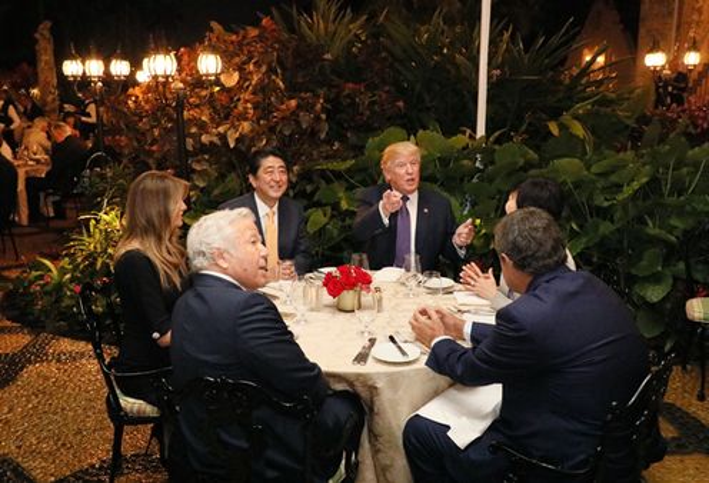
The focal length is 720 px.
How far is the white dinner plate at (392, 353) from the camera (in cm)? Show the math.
Opposite edges: (371, 351), (421, 355)
Physical span ≈ 17.9 cm
Span in the image = √((421 − 371)² + (355 − 351)²) = 50 px
Distance from the camera = focal length × physical span ÷ span in the image = 720 × 17.9 ÷ 50 = 257.8 cm
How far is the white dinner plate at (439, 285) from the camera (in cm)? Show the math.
Opposite edges: (422, 284), (455, 284)
Physical span ≈ 15.3 cm
Span in the image = 455 − 422 = 33 px
Distance from the camera = focal length × physical span ÷ span in the image = 720 × 15.3 ÷ 33 = 333.8 cm
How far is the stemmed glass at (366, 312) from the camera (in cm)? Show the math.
Opposite edges: (366, 291), (363, 337)
Physical span ≈ 19.2 cm
Span in the image = √((366 − 363)² + (337 − 291)²) = 46 px
Distance from the camera = focal length × physical span ÷ span in the image = 720 × 19.2 ÷ 46 = 300.5 cm
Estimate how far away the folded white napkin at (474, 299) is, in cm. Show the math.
Opposite edges: (454, 297), (489, 301)
Physical span ≈ 15.3 cm
Span in the image = √((489 − 454)² + (301 − 297)²) = 35 px
Distance from the camera = focal length × physical span ÷ span in the image = 720 × 15.3 ÷ 35 = 314.7 cm
